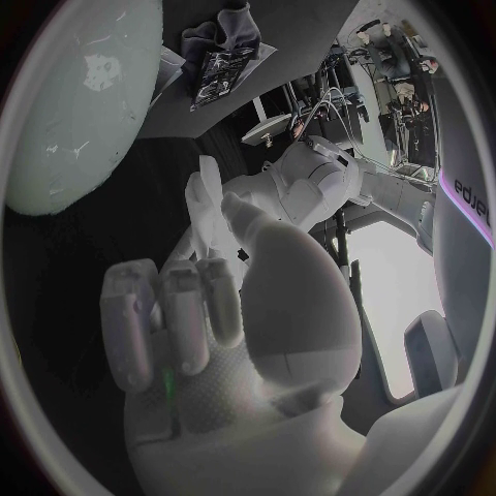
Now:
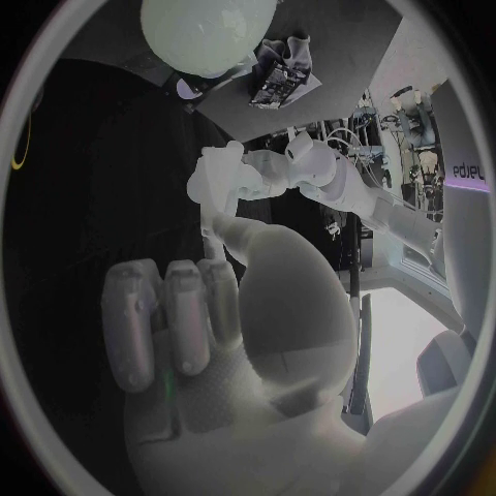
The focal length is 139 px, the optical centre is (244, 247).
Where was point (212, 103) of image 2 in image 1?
[151, 124]
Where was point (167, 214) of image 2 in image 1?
[147, 245]
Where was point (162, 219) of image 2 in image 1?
[144, 254]
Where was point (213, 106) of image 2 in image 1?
[154, 126]
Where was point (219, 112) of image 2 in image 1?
[164, 126]
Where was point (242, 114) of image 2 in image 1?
[190, 114]
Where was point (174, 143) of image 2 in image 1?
[130, 168]
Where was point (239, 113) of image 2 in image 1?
[186, 115]
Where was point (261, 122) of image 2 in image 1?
[216, 110]
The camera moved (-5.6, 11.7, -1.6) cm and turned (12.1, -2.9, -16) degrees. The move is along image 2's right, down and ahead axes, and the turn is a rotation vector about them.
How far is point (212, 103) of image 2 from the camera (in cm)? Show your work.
Match in image 1: (151, 124)
Lens distortion: too large to triangulate
Estimated depth ~ 35.3 cm
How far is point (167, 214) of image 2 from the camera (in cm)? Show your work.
Match in image 1: (147, 245)
Lens distortion: too large to triangulate
Estimated depth ~ 58.8 cm
